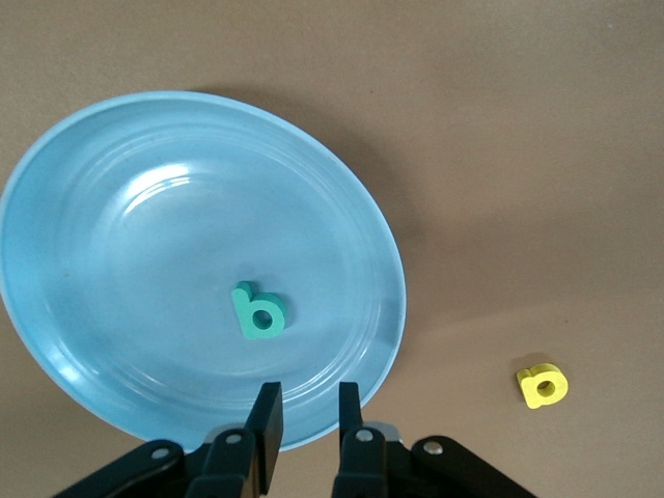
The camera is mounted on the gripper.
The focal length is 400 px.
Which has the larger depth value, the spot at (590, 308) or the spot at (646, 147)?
The spot at (590, 308).
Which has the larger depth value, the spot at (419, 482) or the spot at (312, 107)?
The spot at (312, 107).
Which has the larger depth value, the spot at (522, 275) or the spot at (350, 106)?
The spot at (522, 275).
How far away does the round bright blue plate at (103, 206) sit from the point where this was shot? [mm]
198 mm.
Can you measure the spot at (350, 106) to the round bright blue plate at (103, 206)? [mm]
130 mm.
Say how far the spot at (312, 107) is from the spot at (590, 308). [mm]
179 mm.
